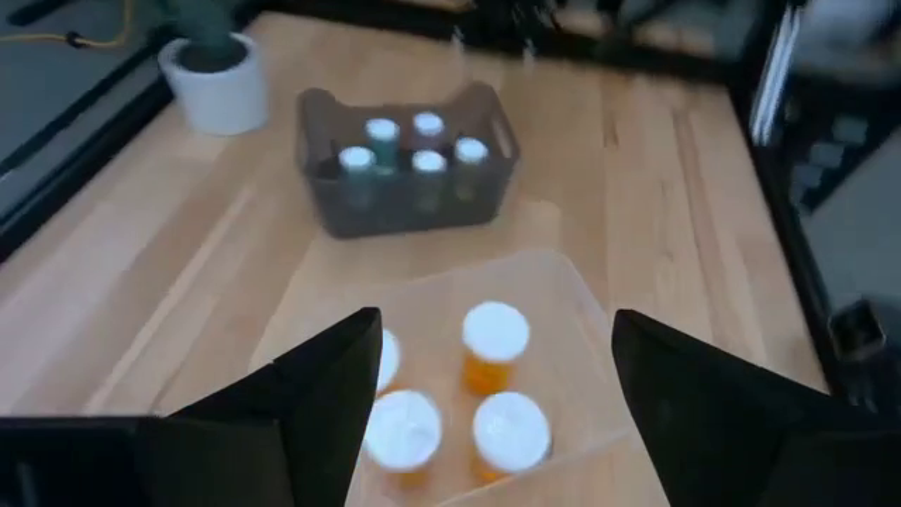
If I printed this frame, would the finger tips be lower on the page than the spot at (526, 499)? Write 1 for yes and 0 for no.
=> 0
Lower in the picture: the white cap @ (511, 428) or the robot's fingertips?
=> the white cap @ (511, 428)
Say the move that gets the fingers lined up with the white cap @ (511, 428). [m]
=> right by 0.024 meters, then down by 0.139 meters
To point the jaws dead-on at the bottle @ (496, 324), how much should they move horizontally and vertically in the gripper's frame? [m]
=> right by 0.018 meters, then down by 0.094 meters
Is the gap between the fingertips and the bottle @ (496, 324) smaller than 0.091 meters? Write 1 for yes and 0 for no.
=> 0
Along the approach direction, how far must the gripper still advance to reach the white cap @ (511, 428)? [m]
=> 0.131 meters
